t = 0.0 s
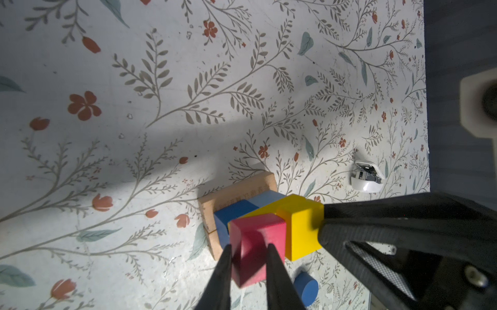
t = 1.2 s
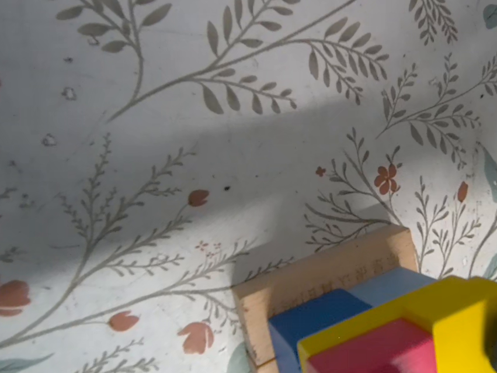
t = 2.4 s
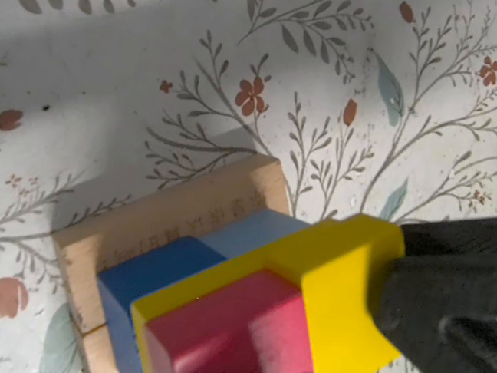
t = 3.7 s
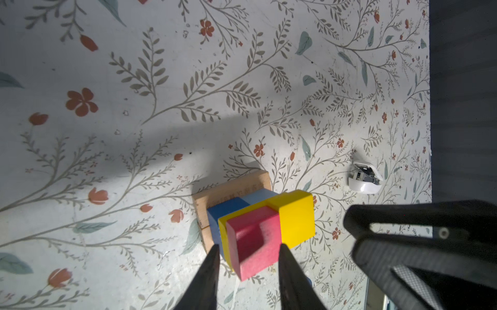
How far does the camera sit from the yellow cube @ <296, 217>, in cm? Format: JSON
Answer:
{"estimate_cm": 11.5}
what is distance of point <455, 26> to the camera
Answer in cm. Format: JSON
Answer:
{"estimate_cm": 37.7}
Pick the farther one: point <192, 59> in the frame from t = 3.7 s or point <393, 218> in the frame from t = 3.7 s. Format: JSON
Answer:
{"estimate": "point <192, 59> in the frame from t = 3.7 s"}
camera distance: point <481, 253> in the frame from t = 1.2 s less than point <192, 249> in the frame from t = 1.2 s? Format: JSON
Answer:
{"estimate": false}
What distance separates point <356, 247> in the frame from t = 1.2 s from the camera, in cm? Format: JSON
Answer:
{"estimate_cm": 15.4}
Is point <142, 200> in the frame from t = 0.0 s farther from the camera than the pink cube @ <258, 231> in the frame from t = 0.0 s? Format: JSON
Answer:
{"estimate": true}
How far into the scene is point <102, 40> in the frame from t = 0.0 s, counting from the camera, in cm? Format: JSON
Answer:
{"estimate_cm": 11.4}
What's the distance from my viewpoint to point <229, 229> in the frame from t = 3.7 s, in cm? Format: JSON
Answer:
{"estimate_cm": 10.1}
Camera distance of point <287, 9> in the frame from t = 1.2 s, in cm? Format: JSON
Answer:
{"estimate_cm": 15.7}
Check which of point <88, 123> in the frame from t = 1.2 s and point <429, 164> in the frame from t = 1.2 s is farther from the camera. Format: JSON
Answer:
{"estimate": "point <429, 164> in the frame from t = 1.2 s"}
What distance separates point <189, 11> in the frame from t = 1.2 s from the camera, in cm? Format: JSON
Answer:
{"estimate_cm": 14.9}
